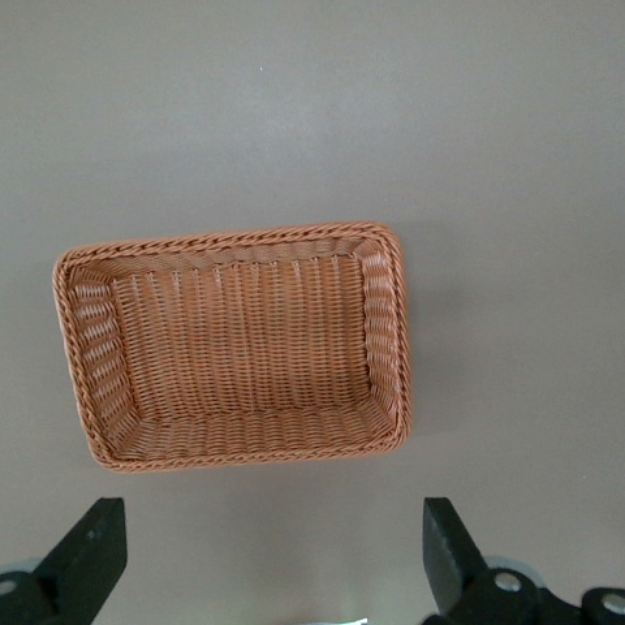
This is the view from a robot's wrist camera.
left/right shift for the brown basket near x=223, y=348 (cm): 8 left
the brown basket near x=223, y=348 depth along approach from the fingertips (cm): 40
